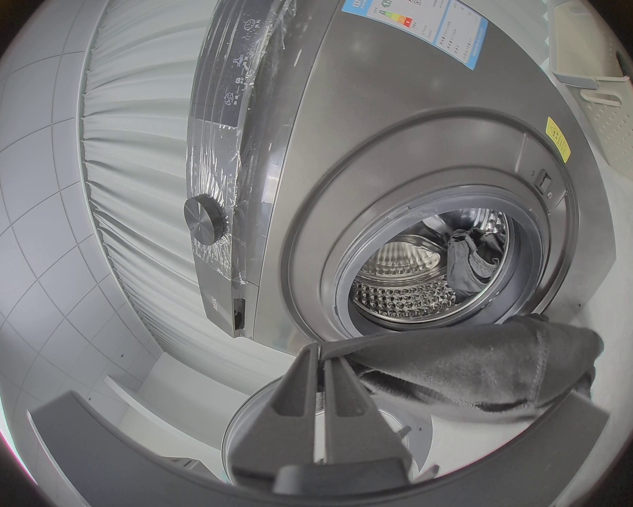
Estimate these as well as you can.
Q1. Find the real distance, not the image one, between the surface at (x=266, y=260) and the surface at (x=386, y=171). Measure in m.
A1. 0.161 meters

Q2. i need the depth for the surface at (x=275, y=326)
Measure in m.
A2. 0.311 meters

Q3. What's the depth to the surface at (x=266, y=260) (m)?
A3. 0.215 meters

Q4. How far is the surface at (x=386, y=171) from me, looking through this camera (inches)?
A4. 5.6 inches

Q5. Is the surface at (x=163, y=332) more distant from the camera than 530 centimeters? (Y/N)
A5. N

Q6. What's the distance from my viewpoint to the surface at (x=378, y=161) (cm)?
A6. 13.8 centimeters

